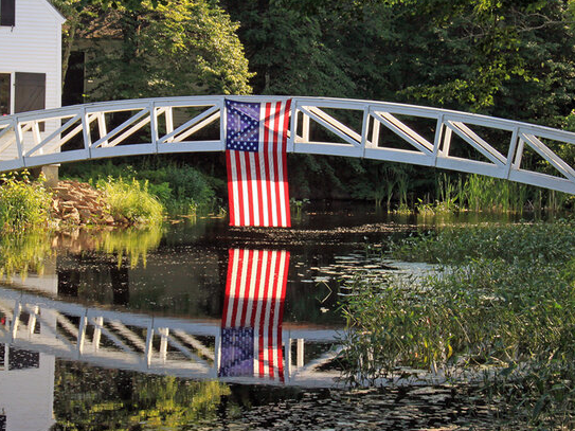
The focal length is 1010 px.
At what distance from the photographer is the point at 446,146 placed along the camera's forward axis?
20435 millimetres

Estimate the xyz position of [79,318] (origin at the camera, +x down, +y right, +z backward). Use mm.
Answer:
(1257, -2539, -12456)

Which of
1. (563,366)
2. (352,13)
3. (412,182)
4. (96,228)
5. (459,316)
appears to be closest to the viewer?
(563,366)

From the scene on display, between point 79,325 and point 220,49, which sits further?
point 220,49

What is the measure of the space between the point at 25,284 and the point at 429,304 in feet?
22.5

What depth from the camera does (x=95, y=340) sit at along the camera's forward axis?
11.0m

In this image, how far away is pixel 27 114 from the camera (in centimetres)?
2321

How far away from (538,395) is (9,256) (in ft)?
40.0

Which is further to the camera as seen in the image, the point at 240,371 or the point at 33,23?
the point at 33,23

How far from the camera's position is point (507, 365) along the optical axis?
29.8 feet

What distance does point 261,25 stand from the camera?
36.2m

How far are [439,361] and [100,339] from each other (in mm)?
3715

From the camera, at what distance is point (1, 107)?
2858 cm

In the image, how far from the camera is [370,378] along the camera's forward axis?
30.7ft

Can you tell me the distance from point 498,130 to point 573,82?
347cm

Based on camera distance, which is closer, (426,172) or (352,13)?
(352,13)

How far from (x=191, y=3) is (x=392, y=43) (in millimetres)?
11015

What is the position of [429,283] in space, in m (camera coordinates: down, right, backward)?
(0.87, 1.83, -13.01)

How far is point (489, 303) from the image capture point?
11.9m

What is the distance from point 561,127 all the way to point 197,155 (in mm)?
13381

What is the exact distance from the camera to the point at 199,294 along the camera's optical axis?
47.4 feet

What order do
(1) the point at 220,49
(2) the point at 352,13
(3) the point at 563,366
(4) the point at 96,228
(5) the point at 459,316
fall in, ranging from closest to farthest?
(3) the point at 563,366 < (5) the point at 459,316 < (2) the point at 352,13 < (4) the point at 96,228 < (1) the point at 220,49

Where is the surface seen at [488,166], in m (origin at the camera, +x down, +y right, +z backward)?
(-0.97, 4.00, -20.07)
